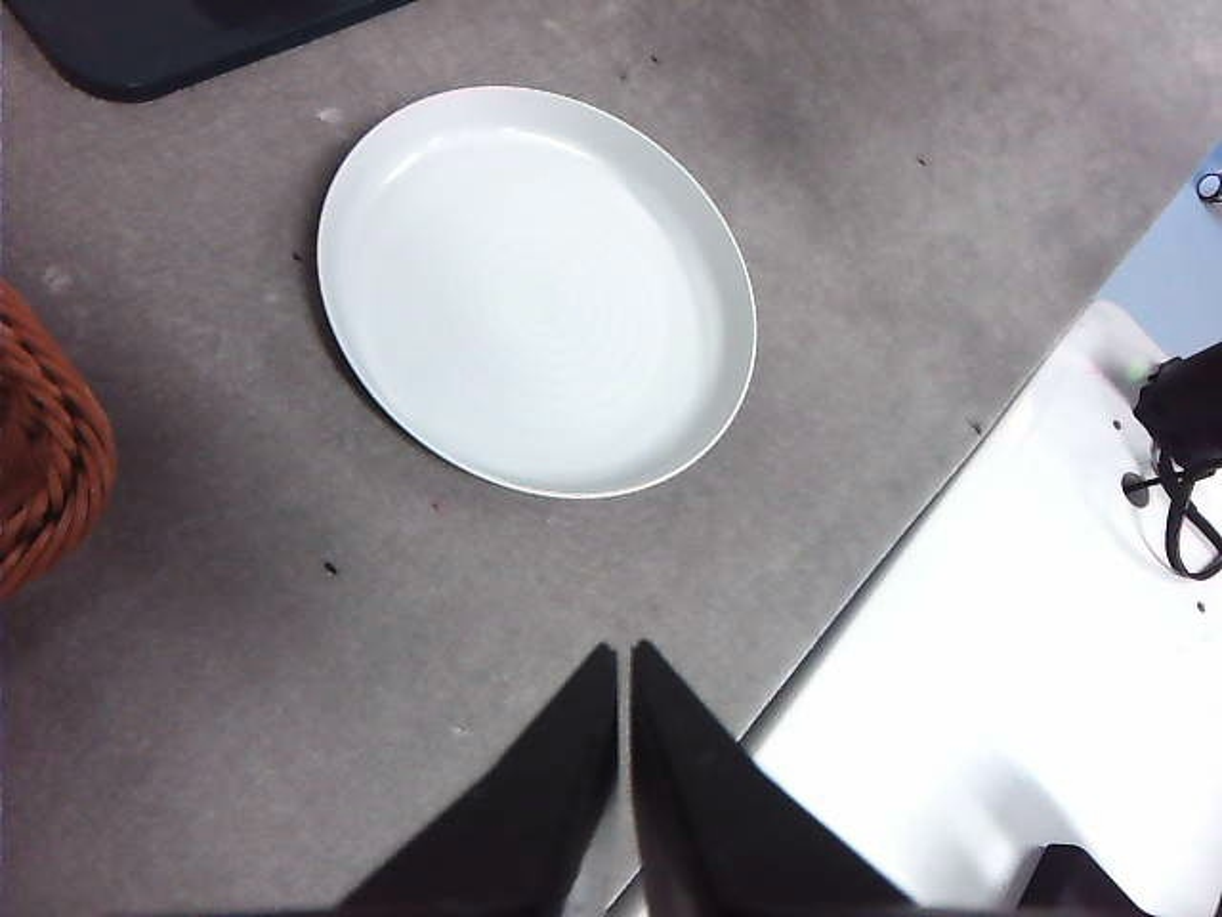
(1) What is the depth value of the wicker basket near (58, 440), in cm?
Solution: 22.8 centimeters.
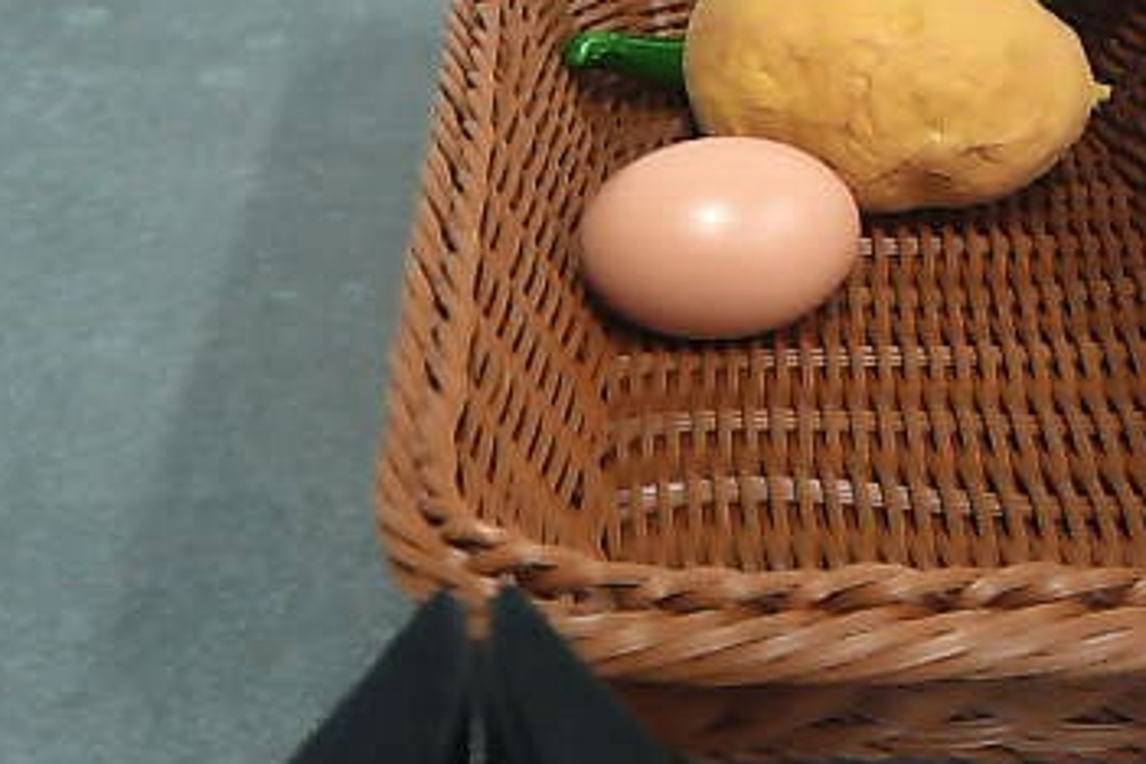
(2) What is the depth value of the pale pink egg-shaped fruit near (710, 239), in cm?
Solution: 30.4 centimeters.
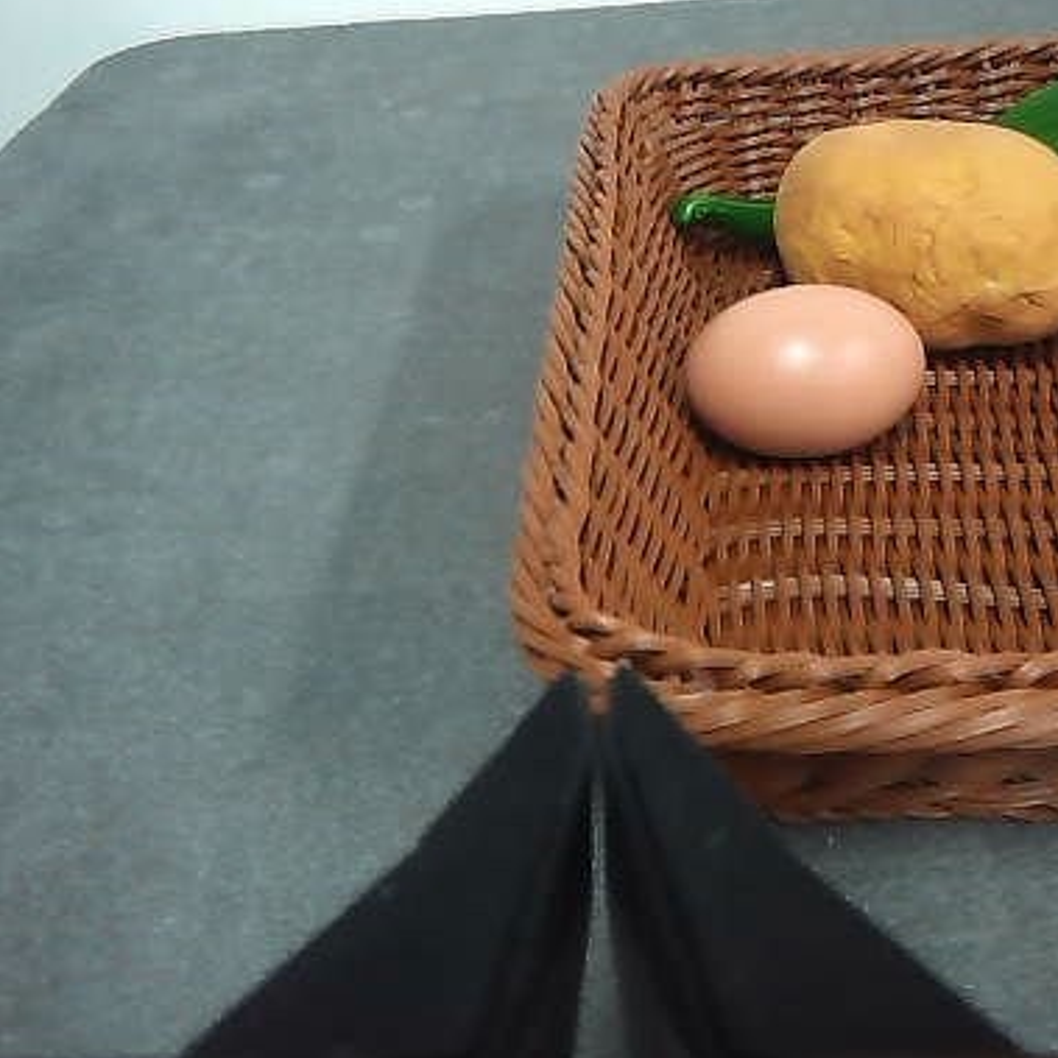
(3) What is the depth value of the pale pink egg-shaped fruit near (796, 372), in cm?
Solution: 30.4 centimeters.
